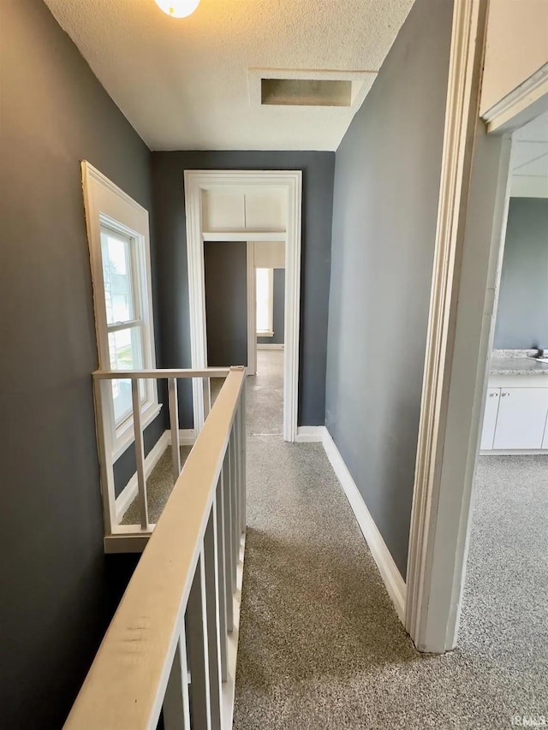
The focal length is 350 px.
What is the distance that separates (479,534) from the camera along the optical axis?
206 cm

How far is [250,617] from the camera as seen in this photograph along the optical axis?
1514mm

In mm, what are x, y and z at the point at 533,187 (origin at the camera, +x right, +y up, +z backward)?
(2081, 1424, -2848)

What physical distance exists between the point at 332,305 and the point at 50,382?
7.10ft

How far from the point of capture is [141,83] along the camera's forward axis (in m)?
1.92

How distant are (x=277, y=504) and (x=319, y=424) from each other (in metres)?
1.12

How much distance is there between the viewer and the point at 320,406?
329 cm

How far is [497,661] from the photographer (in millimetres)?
1321

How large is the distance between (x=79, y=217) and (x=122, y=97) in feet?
3.03

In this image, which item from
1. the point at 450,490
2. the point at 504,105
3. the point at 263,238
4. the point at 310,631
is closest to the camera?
the point at 504,105

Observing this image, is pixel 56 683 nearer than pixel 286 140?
Yes

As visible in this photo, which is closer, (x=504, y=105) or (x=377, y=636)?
(x=504, y=105)

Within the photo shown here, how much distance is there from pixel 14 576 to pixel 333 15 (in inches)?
96.8

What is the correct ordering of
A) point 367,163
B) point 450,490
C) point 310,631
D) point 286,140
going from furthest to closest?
point 286,140 → point 367,163 → point 310,631 → point 450,490

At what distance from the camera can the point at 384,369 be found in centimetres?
176

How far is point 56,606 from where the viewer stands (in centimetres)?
147

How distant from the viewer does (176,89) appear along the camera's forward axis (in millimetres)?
1977

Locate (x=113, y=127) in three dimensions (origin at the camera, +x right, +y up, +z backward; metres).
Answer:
(-0.95, 1.40, -2.10)

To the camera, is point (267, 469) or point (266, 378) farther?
point (266, 378)

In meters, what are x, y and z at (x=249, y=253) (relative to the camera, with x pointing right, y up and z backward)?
(-0.38, 1.75, -5.58)

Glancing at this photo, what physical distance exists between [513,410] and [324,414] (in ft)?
5.07

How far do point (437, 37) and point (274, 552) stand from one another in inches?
90.7

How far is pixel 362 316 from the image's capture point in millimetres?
2123
